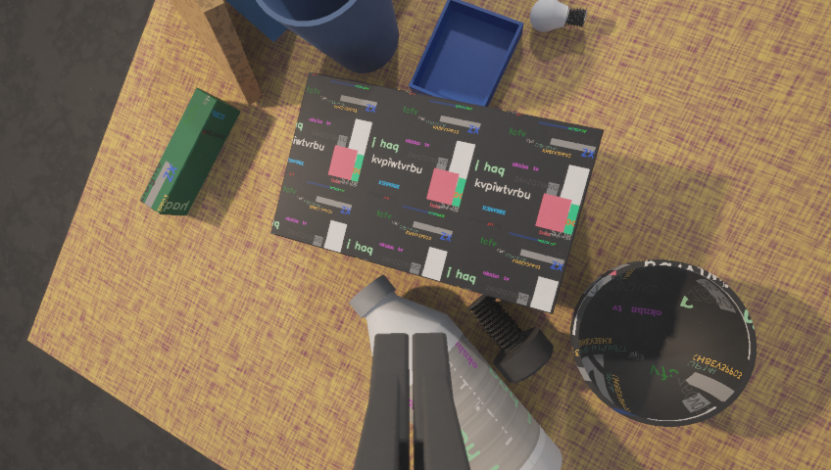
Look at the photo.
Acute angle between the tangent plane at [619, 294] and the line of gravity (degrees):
55
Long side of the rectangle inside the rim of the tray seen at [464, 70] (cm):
6
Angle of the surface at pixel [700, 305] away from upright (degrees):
36
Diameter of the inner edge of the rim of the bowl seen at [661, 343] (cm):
9
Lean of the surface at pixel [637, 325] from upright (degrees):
90
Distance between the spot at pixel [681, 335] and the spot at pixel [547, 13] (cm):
22
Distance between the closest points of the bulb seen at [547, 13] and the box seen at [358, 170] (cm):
7
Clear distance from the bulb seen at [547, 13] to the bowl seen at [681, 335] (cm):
16
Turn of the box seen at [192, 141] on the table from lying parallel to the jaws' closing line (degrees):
58
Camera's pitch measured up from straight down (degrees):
11
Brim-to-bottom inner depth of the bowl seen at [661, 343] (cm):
4
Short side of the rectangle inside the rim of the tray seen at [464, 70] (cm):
5
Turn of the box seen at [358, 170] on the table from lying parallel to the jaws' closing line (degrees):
15
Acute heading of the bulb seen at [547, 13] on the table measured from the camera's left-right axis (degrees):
11
